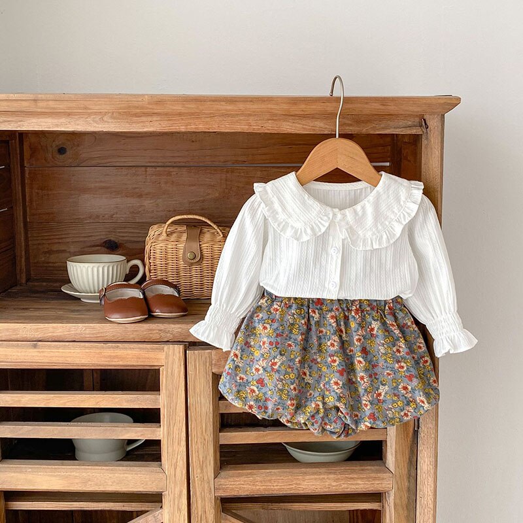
[request] Need to know how long the long sleeve seen at column 435, row 284 is before moving on. Measure in cm.
[reply] 23 centimeters.
[request] I'd like to know the width of the wicker basket. Measure in cm.
[reply] 13 centimeters.
[request] Quick check: width of the long sleeve seen at column 435, row 284, in cm?
[reply] 8 centimeters.
[request] Let me check the distance from the white ceramic cup seen at column 100, row 271 to the long sleeve seen at column 435, row 284. Measure in cm.
[reply] 54 centimeters.
[request] Which object is bigger overall: the wooden plank seen at column 183, row 148 or the white ceramic cup seen at column 100, row 271?
[reply] The wooden plank.
[request] What would you say the width of the ruffled cuff seen at column 450, row 335 is, in cm?
[reply] 7 centimeters.
